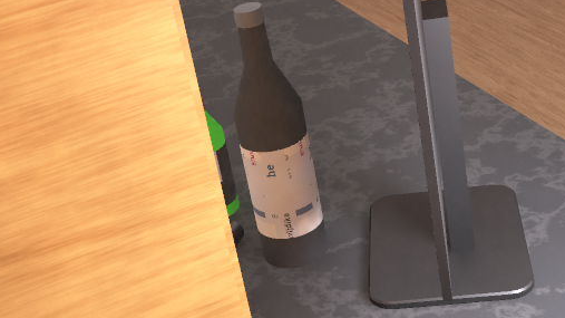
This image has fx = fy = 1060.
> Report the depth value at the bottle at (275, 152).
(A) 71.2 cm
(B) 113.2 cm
(B)
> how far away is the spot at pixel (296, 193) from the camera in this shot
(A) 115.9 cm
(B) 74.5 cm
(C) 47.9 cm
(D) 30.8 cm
(A)
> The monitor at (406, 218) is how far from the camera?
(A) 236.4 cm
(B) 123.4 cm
(B)
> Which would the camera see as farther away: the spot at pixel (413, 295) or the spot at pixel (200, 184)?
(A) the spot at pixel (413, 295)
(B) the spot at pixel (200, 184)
(A)
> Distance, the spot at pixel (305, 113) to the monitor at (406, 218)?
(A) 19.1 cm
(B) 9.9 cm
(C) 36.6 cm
(C)
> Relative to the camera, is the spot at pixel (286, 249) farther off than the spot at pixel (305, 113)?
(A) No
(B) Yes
(A)
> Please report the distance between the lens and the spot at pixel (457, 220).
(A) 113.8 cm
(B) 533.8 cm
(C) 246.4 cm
(A)
